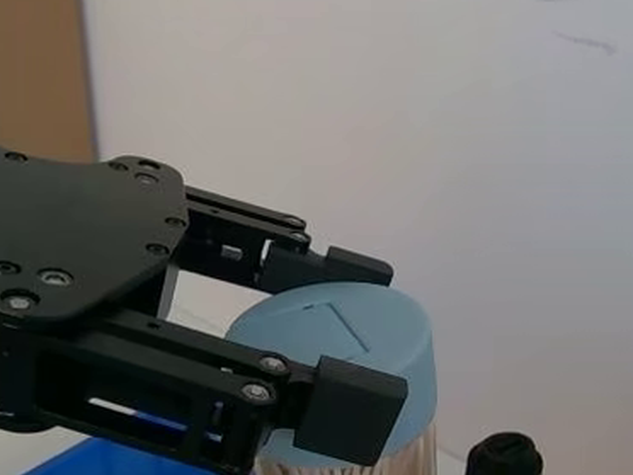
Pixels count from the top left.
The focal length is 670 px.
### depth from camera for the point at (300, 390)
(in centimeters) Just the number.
12.3

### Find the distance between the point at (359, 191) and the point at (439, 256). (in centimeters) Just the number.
9.1

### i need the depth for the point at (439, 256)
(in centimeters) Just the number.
54.2

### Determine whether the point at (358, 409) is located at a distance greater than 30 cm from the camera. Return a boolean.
false

